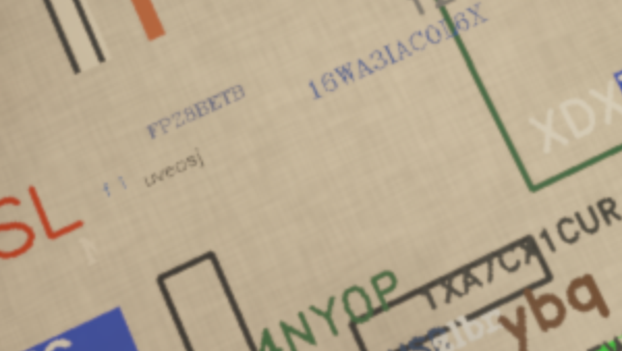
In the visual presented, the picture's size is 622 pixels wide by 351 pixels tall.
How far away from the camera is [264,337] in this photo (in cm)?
23.1

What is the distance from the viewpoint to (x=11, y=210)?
0.833 feet

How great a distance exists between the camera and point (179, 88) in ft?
0.821

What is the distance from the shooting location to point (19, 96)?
26.0 cm
